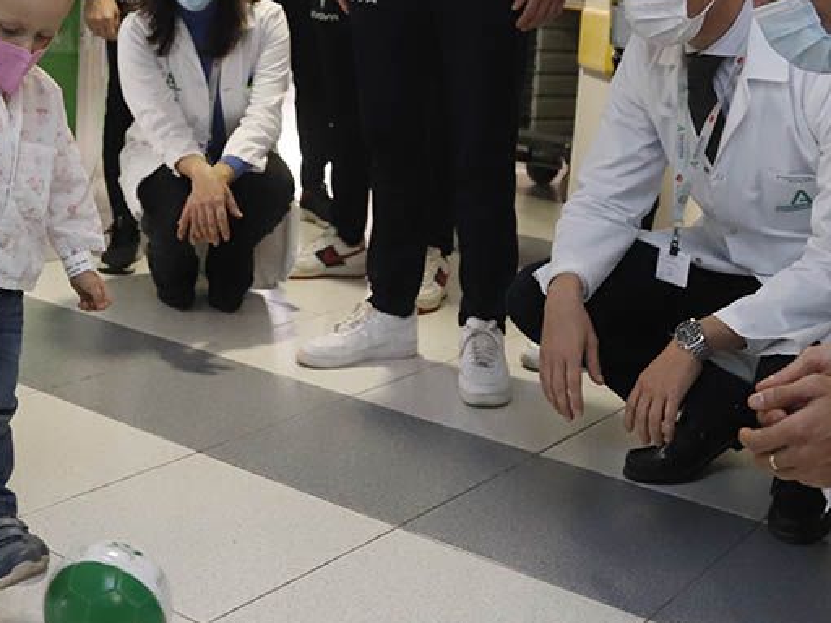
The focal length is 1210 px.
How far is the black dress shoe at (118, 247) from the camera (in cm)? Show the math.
Edges: (124, 219), (118, 276)
True size across the line of sight ≈ 16.1 cm
Size in pixels = sqrt((124 - 118)^2 + (276 - 219)^2) = 57 px
Depth = focal length * true size / size in pixels = 1210 * 16.1 / 57 = 341.8 cm
